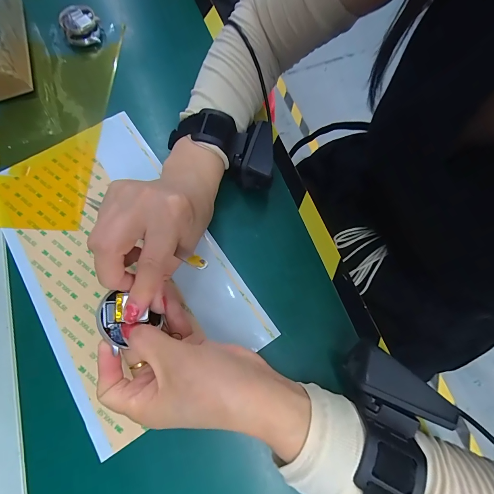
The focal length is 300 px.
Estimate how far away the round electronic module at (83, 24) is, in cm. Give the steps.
Opposite edges: (59, 26), (100, 26)
Actual size ≈ 5.3 cm
Size in pixels = 100 - 59 = 41 px
Depth = focal length · actual size / size in pixels = 300 · 5.3 / 41 = 38.8 cm
